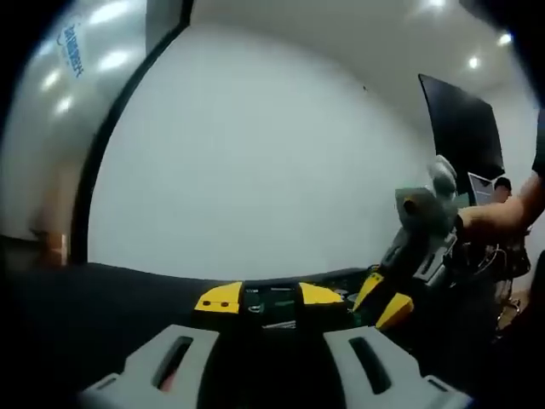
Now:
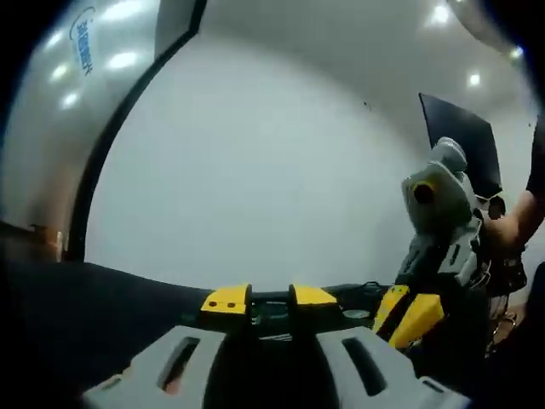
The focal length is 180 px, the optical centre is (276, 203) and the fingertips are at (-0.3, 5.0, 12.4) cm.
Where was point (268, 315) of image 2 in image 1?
[272, 302]
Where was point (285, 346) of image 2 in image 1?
[290, 336]
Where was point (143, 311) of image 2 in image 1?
[141, 305]
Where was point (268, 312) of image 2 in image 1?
[272, 299]
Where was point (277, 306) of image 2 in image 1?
[281, 292]
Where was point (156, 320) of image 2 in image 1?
[154, 316]
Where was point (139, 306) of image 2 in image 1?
[137, 300]
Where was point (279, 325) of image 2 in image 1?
[284, 312]
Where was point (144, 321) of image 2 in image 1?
[140, 315]
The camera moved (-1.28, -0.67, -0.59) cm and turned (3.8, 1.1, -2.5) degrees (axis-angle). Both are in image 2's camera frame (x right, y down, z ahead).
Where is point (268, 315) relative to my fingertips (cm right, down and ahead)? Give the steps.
Same point in image 1: (272, 302)
Lens distortion: too large to triangulate
Depth by eye ~ 26.4 cm
Right of the camera ~ -1.3 cm
Down from the camera ~ 19.0 cm
Offset = (right, down, depth) - fingertips = (-1.3, 19.0, 26.4) - (-0.3, 5.0, 12.4) = (-1.0, 14.0, 14.0) cm
Between the fingers? no
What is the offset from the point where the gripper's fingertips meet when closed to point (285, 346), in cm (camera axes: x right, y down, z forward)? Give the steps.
Same point in image 1: (290, 336)
Lens distortion: too large to triangulate
Depth by eye ~ 15.7 cm
Right of the camera ~ 1.1 cm
Down from the camera ~ 16.2 cm
Offset = (right, down, depth) - fingertips = (1.1, 16.2, 15.7) - (-0.3, 5.0, 12.4) = (1.4, 11.2, 3.3) cm
Between the fingers? no
